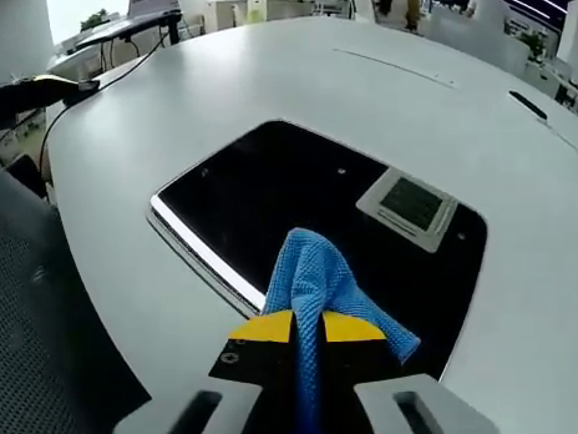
The distance between the lens and the square ceiling vent at (412,206) is 18 centimeters.
The distance between the lens and pixel (248,212) is 18 centimeters.
The distance between the lens and the cleaning cloth at (318,292) is 11 centimeters.
